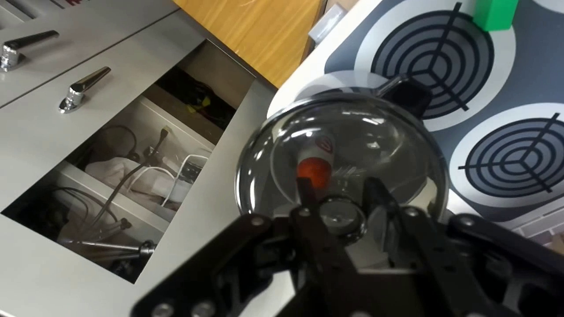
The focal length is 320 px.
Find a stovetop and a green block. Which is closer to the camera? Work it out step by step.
Stovetop: pixel (490, 73), depth ~ 25.4 cm
Green block: pixel (494, 13), depth ~ 20.7 cm
Comparison: 20.7 < 25.4
Closer: green block
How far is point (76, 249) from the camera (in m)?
0.57
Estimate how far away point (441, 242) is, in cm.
10.0
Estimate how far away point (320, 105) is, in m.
0.17
